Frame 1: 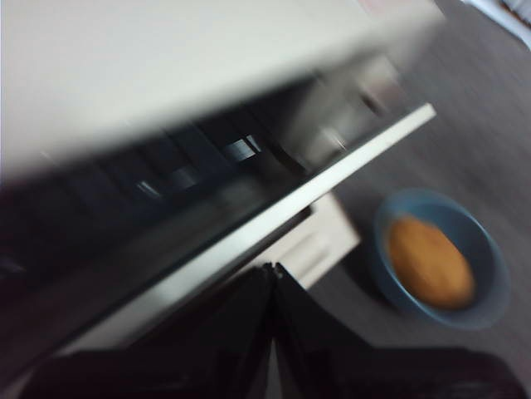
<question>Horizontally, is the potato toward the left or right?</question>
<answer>right</answer>
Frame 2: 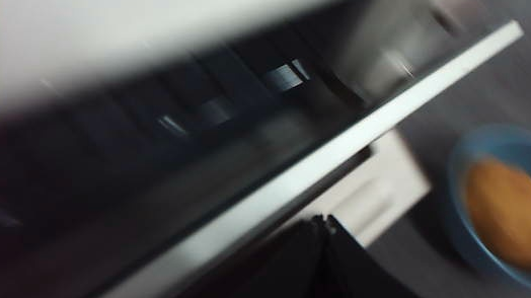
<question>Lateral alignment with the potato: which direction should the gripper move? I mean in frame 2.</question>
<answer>right</answer>
